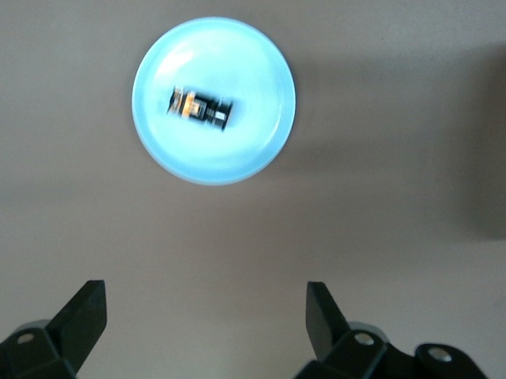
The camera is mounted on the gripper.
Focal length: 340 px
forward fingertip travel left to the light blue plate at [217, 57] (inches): 9.3
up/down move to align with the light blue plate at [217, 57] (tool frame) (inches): up 6.7
